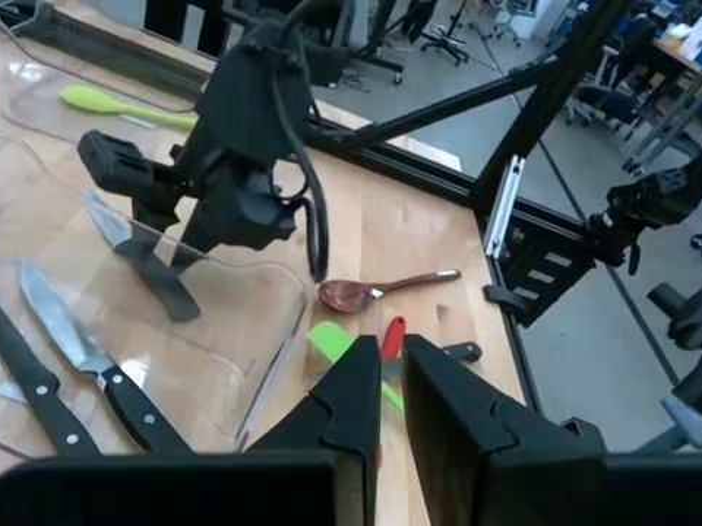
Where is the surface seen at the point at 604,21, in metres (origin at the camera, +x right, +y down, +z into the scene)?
(0.294, -0.281, 0.553)

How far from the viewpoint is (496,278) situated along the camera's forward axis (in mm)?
606

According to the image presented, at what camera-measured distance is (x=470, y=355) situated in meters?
0.461

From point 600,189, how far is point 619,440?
2.243 m

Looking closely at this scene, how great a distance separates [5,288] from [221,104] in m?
0.218

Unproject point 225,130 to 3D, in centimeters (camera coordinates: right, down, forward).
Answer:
(-7.2, -7.6, 27.1)

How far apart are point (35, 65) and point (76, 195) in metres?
0.235

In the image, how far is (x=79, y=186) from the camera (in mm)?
438

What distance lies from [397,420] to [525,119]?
1.497 ft

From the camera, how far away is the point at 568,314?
2.153 meters

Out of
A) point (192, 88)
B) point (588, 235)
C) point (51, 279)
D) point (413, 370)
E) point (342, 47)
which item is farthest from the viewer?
point (588, 235)

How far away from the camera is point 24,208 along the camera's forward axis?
1.294 feet

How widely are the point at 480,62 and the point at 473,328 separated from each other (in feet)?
15.279

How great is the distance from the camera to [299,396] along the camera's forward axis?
1.199ft

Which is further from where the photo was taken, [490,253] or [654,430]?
[654,430]

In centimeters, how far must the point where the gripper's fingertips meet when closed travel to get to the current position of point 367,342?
1.1

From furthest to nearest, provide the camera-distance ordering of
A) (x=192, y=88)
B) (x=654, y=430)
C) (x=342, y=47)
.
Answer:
(x=654, y=430) > (x=192, y=88) > (x=342, y=47)

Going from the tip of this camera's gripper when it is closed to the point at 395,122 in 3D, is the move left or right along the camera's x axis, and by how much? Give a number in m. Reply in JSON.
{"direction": "right", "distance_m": 0.053}

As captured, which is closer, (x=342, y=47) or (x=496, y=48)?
(x=342, y=47)

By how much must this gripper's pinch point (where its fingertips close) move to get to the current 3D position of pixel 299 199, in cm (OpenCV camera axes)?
(-4.6, -6.6, 23.4)

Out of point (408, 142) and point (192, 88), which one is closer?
point (192, 88)

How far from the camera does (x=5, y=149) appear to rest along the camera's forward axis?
435 millimetres

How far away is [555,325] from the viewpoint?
6.745 ft

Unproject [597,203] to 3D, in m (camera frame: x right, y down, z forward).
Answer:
(1.633, -0.392, 3.162)

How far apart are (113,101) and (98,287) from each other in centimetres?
28.5

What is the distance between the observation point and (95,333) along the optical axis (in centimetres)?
33.6

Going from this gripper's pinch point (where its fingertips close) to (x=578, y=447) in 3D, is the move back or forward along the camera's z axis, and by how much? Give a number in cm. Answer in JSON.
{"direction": "back", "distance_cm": 5.0}
